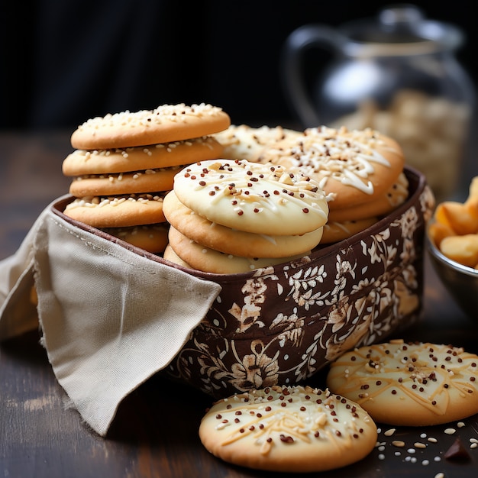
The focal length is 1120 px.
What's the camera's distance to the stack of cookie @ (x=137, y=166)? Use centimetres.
49.9 centimetres
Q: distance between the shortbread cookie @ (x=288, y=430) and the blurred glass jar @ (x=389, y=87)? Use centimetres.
37.2 centimetres
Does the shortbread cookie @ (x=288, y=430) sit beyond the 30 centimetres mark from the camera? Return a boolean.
True
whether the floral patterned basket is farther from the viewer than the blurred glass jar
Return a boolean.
False
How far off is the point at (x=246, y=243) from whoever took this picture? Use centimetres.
45.1 centimetres
